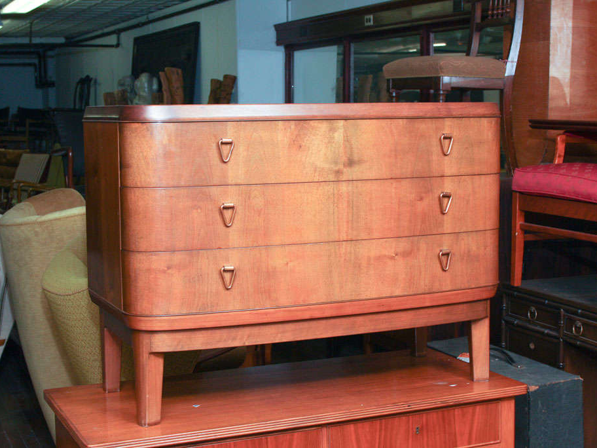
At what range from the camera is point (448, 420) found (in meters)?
2.12

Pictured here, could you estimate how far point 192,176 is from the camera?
1763mm

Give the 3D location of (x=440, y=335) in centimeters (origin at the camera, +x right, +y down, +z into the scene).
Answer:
(69, 54, 366)

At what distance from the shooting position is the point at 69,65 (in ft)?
54.2

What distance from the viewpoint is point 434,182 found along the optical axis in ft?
6.56

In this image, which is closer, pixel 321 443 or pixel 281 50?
pixel 321 443

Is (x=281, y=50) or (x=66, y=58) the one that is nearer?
(x=281, y=50)

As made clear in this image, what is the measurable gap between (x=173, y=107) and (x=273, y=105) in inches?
9.5

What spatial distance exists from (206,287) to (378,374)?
2.43 ft

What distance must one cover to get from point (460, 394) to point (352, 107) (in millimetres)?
860

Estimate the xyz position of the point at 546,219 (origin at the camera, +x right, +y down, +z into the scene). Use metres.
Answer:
(1.20, -0.02, 3.61)

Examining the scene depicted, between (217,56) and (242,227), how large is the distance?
750 cm

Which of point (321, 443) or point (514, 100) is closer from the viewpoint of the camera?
point (321, 443)

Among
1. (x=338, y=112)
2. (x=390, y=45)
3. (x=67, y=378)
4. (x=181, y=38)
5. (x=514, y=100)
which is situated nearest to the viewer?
(x=338, y=112)

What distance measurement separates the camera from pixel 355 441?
6.64ft

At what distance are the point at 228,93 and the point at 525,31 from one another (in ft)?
16.2

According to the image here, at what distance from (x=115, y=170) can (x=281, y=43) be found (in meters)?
6.62

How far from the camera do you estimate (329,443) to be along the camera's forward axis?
6.54ft

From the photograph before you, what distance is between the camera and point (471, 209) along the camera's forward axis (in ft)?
6.76

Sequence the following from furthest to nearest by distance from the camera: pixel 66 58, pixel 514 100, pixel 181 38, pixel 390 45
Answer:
pixel 66 58, pixel 181 38, pixel 390 45, pixel 514 100

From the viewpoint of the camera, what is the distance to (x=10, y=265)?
106 inches

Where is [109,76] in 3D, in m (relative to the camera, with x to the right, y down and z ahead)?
(-3.44, -2.69, 13.69)

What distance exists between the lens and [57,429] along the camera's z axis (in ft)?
7.17
